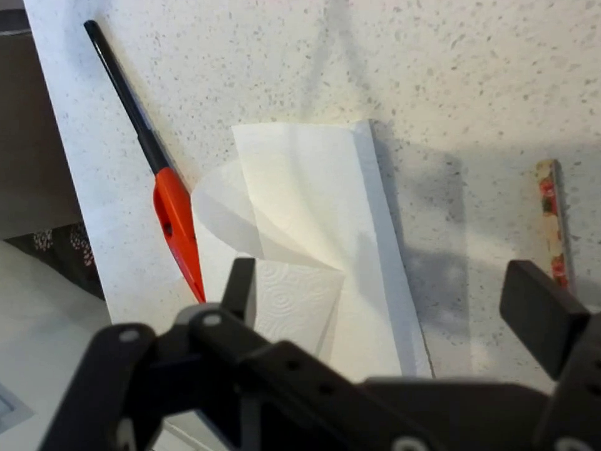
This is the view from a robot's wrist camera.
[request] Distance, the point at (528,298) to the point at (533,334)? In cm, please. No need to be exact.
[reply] 1 centimeter.
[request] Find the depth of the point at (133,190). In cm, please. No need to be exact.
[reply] 46 centimeters.
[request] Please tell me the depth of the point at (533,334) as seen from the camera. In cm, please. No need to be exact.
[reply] 14 centimeters.
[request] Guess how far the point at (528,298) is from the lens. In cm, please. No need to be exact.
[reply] 15 centimeters.
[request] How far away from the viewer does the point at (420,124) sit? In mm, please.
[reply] 267 millimeters.
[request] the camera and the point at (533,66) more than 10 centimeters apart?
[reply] Yes.
